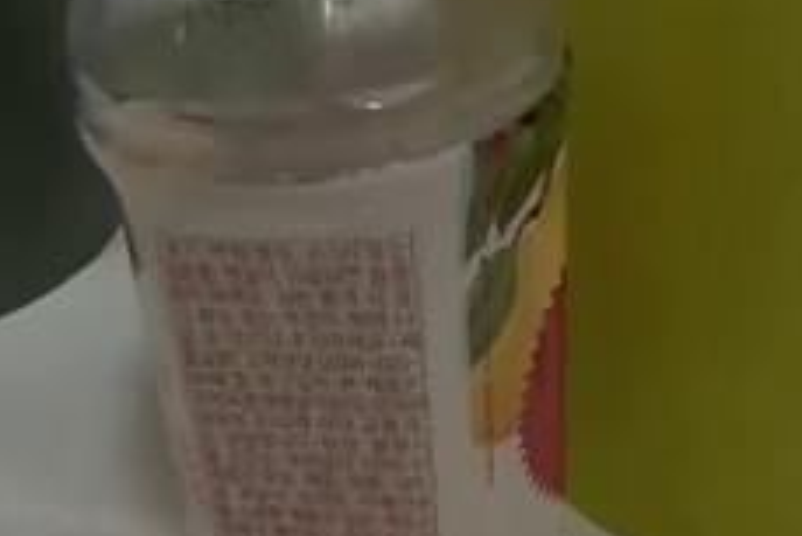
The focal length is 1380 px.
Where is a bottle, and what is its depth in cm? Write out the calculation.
Pixel: (337, 215)
Endpoints: (116, 193), (565, 137)
Size in the image = sqrt((565 - 116)^2 + (193 - 137)^2) = 452 px
Physical size: about 5.9 cm
Depth = focal length * physical size / size in the image = 1380 * 5.9 / 452 = 18.0 cm
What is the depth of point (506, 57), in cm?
16.7
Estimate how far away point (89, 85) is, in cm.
17.1
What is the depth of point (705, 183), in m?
0.235
